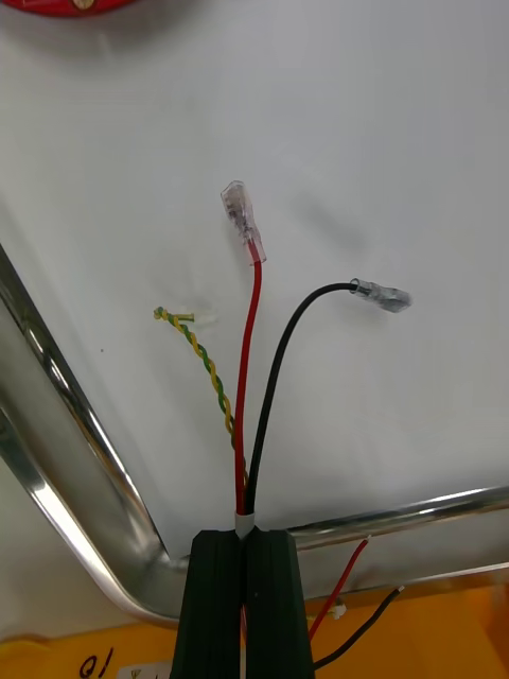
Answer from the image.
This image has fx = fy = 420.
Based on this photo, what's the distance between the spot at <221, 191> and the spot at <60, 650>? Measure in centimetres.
Around 28.3 cm
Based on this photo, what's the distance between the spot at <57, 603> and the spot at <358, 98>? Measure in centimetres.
Around 29.1 cm
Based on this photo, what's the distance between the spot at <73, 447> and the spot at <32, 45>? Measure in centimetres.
Around 13.8 cm
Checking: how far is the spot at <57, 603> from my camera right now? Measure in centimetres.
Around 24.0 cm
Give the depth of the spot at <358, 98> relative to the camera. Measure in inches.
Around 4.9 in
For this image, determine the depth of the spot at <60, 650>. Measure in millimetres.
Around 251 mm
